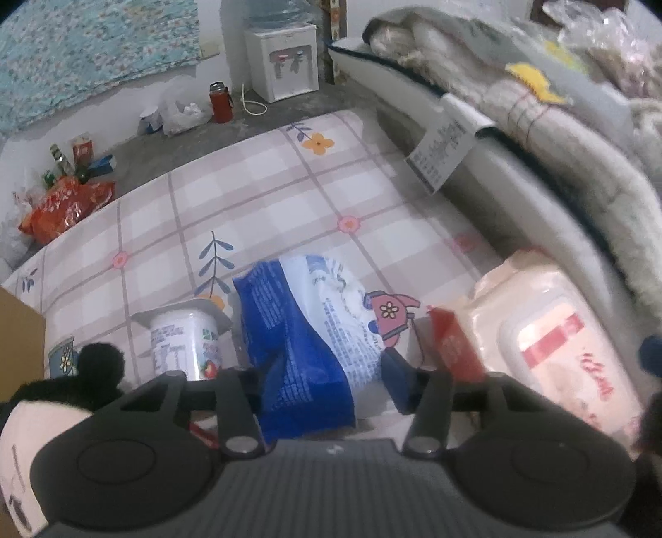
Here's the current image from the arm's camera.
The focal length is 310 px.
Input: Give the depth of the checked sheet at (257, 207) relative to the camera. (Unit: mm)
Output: 300 mm.
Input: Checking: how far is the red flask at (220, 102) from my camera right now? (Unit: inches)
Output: 43.5 in.
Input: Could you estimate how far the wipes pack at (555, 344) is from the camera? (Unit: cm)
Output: 16.1 cm.
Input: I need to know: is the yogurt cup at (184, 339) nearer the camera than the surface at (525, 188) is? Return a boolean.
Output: True
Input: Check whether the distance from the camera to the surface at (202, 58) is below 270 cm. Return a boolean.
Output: True
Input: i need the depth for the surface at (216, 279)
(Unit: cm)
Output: 26.2 cm.
